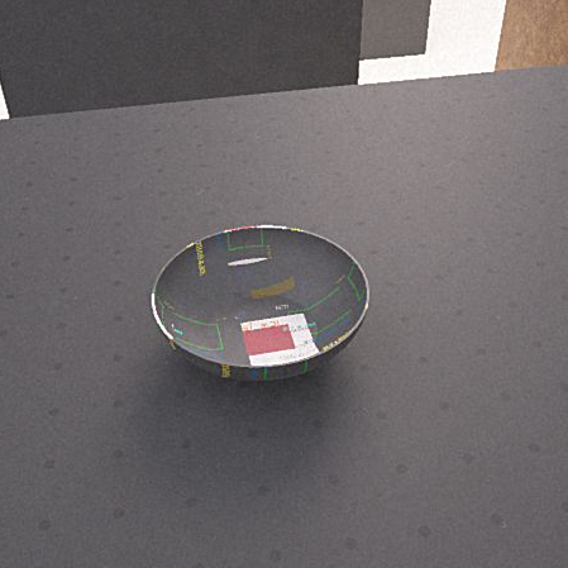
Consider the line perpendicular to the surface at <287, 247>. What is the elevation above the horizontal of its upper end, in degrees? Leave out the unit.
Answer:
29
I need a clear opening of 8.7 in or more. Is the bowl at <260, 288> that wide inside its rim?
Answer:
no
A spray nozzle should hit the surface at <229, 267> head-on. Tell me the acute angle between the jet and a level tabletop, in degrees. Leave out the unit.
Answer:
46
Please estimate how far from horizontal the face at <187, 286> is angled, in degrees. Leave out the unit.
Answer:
47
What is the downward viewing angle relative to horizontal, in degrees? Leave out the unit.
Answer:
40
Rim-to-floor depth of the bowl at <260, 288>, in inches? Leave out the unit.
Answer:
1.3
